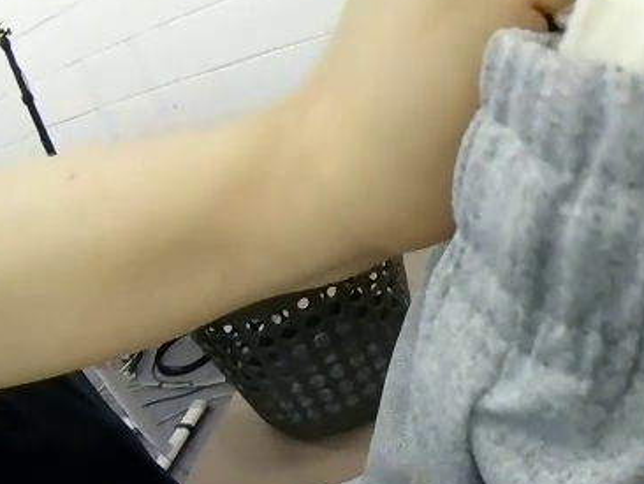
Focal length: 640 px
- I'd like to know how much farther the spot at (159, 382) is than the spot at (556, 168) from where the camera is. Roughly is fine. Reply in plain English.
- The offset in depth of the spot at (159, 382) relative to the spot at (556, 168) is 233 cm.
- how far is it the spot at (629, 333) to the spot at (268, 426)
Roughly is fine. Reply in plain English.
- distance from the spot at (629, 333) to the spot at (268, 426) is roughly 63 cm
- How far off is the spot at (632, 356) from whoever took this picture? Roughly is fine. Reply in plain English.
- The spot at (632, 356) appears at a camera distance of 6 cm.
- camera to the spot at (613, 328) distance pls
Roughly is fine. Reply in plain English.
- The estimated depth of the spot at (613, 328) from the camera is 6 cm.
